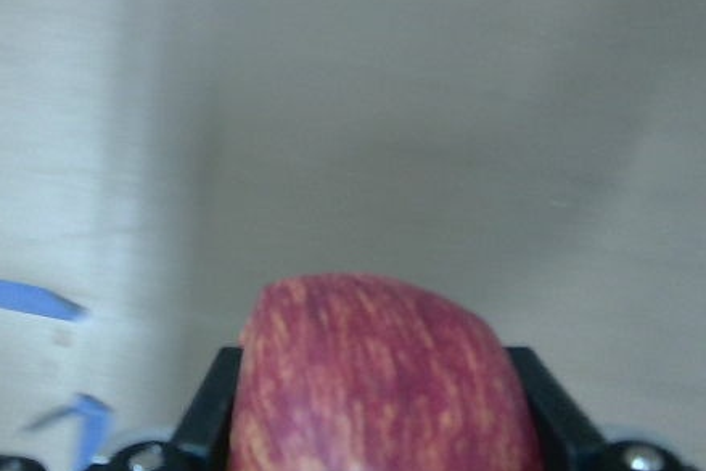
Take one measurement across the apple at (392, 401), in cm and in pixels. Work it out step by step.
Real span ≈ 4.5 cm
Opposite edges: (235, 401), (526, 401)
Span in the image = 526 − 235 = 291 px
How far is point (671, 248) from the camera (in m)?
0.21
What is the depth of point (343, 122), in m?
0.21
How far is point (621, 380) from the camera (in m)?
0.22
